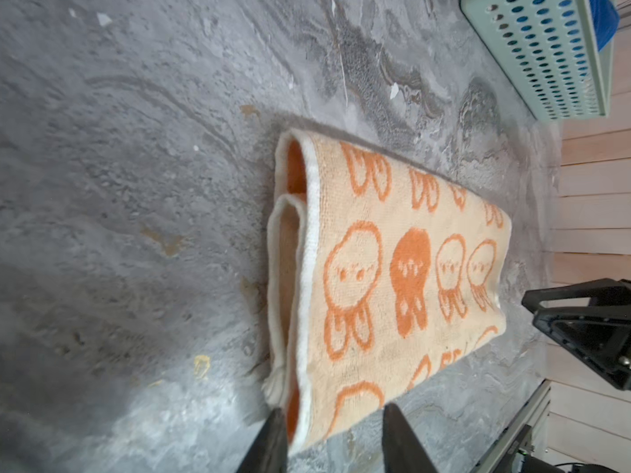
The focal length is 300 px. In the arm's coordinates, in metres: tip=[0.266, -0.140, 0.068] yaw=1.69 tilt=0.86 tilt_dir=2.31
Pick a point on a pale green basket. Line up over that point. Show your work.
Pale green basket: pixel (528, 14)
Going straight down, the gripper lands at: (246, 372)
Error right in the picture ≈ 0.235 m
Error up in the picture ≈ 0.238 m
Picture right, in the arm's axes = (cos(yaw), sin(yaw)) = (cos(1.69), sin(1.69)) = (-0.119, 0.993)
Picture up, in the arm's axes = (-sin(yaw), cos(yaw)) = (-0.993, -0.119)
Move = error right * picture right + error up * picture up = 0.235 * (-0.119, 0.993) + 0.238 * (-0.993, -0.119) = (-0.264, 0.205) m
Target = tip + move = (0.266, -0.140) + (-0.264, 0.205) = (0.002, 0.065) m
Length of the move = sqrt((-0.264)^2 + 0.205^2) = 0.334 m
Lined up to begin with (within 0.02 m)? 0.334 >= 0.02, so no
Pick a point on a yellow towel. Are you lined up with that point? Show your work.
Yellow towel: pixel (389, 244)
Going straight down, the gripper lands at: (246, 372)
Error right in the picture ≈ 0.078 m
Error up in the picture ≈ 0.053 m
Picture right, in the arm's axes = (cos(yaw), sin(yaw)) = (cos(1.69), sin(1.69)) = (-0.119, 0.993)
Picture up, in the arm's axes = (-sin(yaw), cos(yaw)) = (-0.993, -0.119)
Move = error right * picture right + error up * picture up = 0.078 * (-0.119, 0.993) + 0.053 * (-0.993, -0.119) = (-0.062, 0.071) m
Target = tip + move = (0.266, -0.140) + (-0.062, 0.071) = (0.204, -0.069) m
Length of the move = sqrt((-0.062)^2 + 0.071^2) = 0.094 m
Lined up (within 0.02 m)? 0.094 >= 0.02, so no
